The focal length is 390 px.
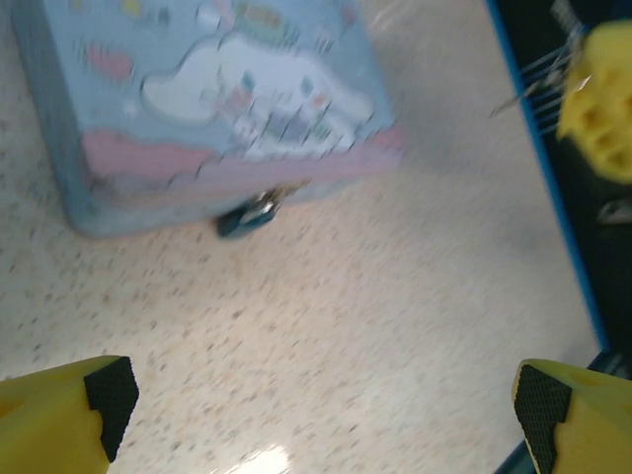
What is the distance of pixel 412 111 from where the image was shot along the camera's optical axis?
1.284 ft

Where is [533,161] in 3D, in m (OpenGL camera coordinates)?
(0.324, 0.112, -0.568)

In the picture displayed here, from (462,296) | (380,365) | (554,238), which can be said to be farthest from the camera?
(554,238)

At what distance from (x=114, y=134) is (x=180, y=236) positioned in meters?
0.090

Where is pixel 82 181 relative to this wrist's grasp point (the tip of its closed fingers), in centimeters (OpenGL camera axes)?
(-8.2, 5.3, -3.9)

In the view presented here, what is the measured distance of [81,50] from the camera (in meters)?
0.129

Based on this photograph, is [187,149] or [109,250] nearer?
[187,149]

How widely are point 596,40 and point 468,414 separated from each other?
11.48 inches

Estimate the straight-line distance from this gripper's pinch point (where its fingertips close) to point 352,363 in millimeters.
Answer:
180

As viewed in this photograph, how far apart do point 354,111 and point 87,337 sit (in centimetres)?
17.4

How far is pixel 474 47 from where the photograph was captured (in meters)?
0.536

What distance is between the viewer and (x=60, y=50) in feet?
0.410

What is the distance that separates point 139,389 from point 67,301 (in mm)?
53

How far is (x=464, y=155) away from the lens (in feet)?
1.434

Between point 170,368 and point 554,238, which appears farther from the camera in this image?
point 554,238

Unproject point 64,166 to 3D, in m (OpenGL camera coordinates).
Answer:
(-0.102, 0.029, -0.155)

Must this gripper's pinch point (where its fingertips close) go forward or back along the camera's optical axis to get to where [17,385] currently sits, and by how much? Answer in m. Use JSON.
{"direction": "back", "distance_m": 0.019}

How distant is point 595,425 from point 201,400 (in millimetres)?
177

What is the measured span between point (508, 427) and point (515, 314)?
0.119 metres

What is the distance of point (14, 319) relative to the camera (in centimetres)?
15.9

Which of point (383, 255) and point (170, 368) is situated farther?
point (383, 255)

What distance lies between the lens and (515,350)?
1.317 ft

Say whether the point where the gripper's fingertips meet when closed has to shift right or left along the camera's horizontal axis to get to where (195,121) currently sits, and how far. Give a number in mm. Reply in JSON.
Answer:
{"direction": "left", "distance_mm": 48}

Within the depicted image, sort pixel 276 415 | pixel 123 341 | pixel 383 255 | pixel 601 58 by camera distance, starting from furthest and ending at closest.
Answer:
pixel 383 255, pixel 276 415, pixel 123 341, pixel 601 58

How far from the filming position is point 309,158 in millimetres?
182

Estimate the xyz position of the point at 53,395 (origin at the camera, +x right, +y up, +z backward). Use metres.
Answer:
(-0.048, -0.029, -0.070)

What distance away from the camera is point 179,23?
0.155 meters
